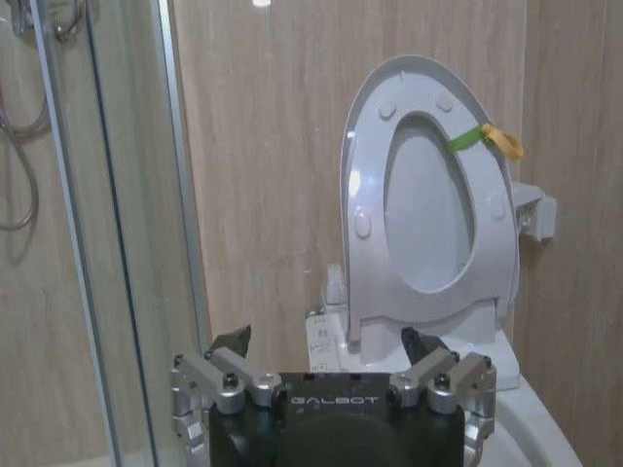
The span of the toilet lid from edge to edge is 37.1 cm.
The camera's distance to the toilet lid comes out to 75.7 cm.
